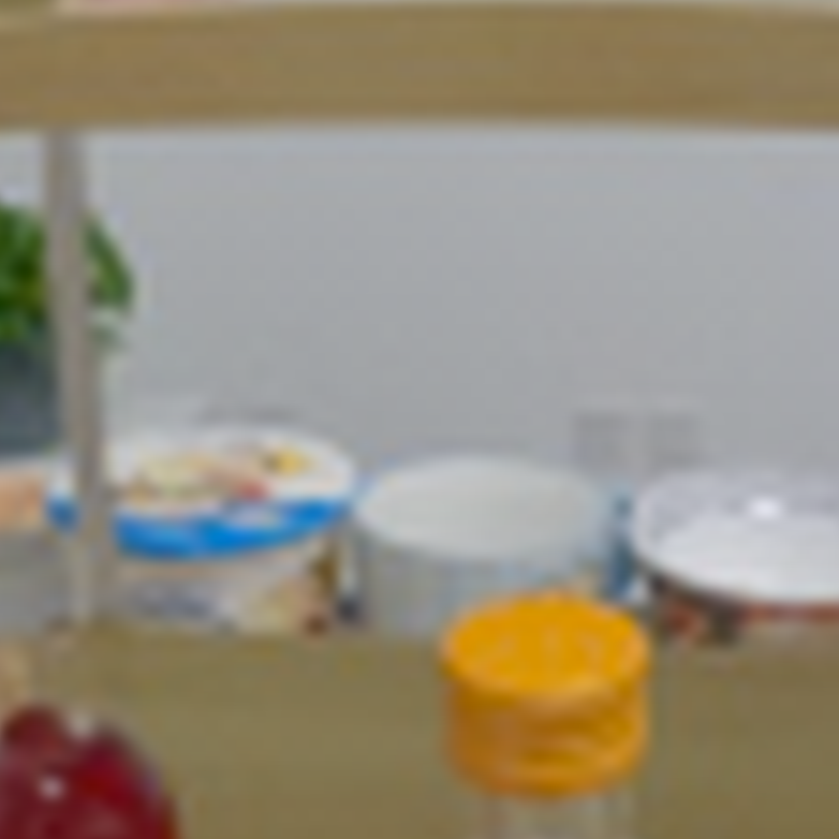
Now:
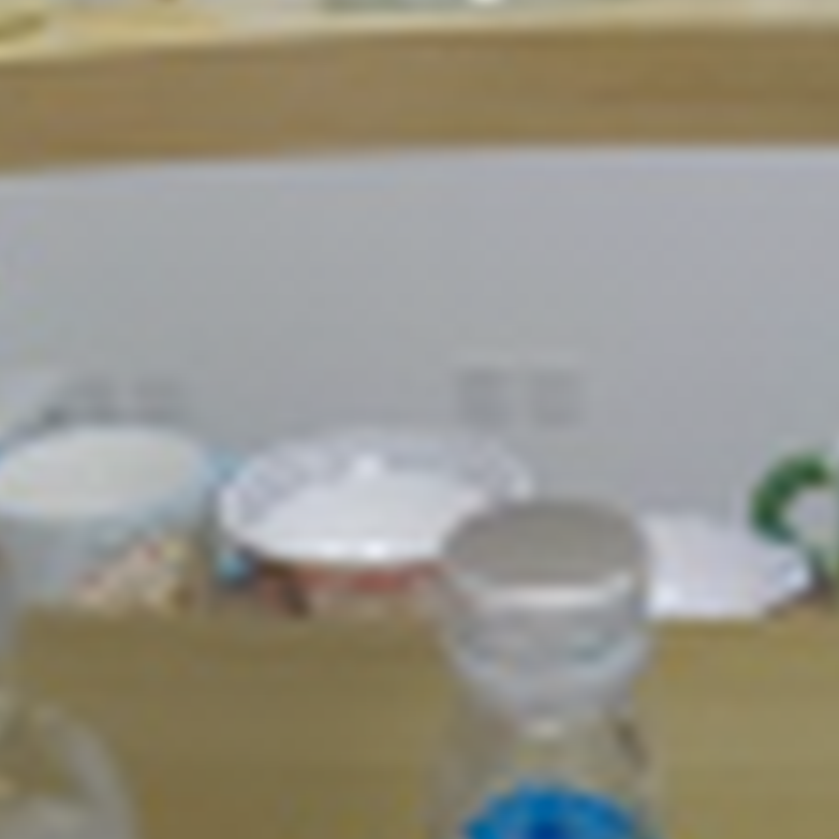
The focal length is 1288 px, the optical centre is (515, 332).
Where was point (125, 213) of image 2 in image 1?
[240, 237]
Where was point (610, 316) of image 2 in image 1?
[730, 361]
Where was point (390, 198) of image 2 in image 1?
[516, 234]
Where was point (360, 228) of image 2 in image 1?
[484, 263]
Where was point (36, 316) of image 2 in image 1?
[139, 338]
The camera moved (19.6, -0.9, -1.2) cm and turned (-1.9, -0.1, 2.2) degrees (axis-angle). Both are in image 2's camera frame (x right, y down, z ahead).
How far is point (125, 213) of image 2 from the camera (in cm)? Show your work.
Same point in image 1: (240, 237)
Lens distortion: too large to triangulate
Depth: about 204.8 cm
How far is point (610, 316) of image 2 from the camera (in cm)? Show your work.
Same point in image 1: (730, 361)
Lens distortion: small
With the camera's turn undone = (730, 361) rotated by (1.9, 0.1, -2.2) degrees = (732, 310)
Parallax in x = 732 - 610 = 122 px
Pixels from centre = 732 - 515 = 217 px
Depth = (focal length * move right - pixels from centre * move ahead) / parallax = (1288 * 19.6 - 217 * (-1.2)) / 122 = (25244.8 - (-260.4)) / 122 = 25505.2 / 122 = 209.1 cm
